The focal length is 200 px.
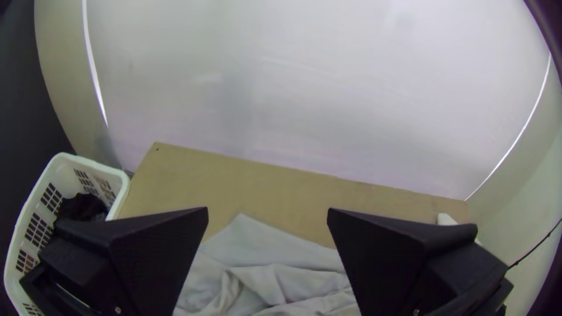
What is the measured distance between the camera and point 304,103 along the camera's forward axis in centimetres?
50.9

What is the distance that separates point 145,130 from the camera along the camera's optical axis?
2.098 feet

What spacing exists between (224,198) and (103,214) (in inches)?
15.98

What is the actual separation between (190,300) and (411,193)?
0.667 m

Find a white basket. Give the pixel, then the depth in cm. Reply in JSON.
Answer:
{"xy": [120, 191], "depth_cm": 37.0}

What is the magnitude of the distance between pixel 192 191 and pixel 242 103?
0.268m

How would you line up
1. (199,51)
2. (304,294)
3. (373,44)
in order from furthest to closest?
(199,51) > (373,44) > (304,294)

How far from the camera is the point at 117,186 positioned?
16.51 inches

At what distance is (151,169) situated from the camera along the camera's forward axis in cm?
43.8

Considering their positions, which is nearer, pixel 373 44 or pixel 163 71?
pixel 373 44

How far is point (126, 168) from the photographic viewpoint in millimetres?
834

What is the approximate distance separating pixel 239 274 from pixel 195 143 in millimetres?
481

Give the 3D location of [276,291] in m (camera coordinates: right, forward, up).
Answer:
(0.016, 0.307, -0.231)

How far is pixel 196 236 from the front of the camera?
0.089 meters

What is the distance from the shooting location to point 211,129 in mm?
608

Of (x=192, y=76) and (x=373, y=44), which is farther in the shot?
(x=192, y=76)

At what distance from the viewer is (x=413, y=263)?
43 millimetres

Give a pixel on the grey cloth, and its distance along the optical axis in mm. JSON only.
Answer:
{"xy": [275, 281], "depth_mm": 321}

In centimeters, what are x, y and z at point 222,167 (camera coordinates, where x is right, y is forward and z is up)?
(-10.8, 48.1, -1.3)
